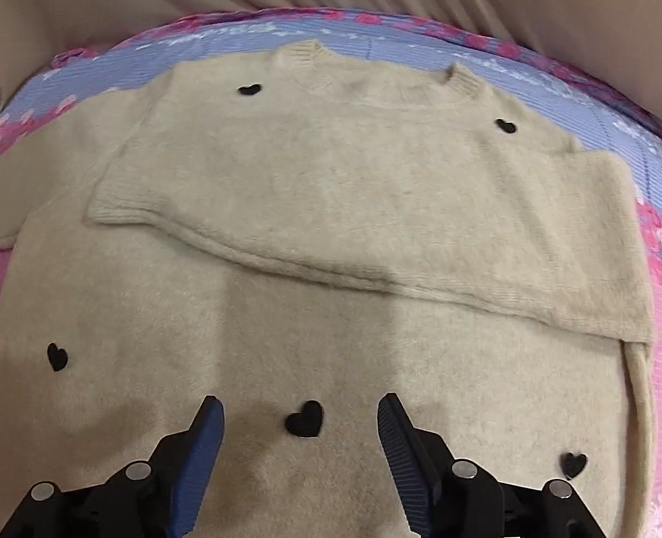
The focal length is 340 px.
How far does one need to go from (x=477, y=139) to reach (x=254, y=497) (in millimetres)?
288

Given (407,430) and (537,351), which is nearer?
(407,430)

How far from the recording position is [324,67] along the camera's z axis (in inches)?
11.33

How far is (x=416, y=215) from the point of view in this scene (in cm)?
21.1

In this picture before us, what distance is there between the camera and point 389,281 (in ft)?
0.625

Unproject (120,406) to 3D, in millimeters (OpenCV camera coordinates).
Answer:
(-116, 73, 154)

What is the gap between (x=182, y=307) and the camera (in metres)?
0.182

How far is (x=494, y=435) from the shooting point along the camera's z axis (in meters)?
0.153

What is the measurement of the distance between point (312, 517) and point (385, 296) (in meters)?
0.122

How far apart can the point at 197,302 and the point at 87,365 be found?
0.082m

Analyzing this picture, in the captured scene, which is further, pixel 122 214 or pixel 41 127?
pixel 41 127

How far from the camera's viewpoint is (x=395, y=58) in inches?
12.32

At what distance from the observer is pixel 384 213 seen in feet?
0.693

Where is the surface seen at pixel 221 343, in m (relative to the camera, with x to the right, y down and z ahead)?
(-0.058, 0.039, 0.173)

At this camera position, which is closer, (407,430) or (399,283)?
(407,430)

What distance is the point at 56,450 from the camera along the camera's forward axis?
13.6 cm

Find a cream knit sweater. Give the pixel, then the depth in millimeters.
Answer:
[300, 290], 189 millimeters

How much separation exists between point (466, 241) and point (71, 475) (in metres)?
0.281
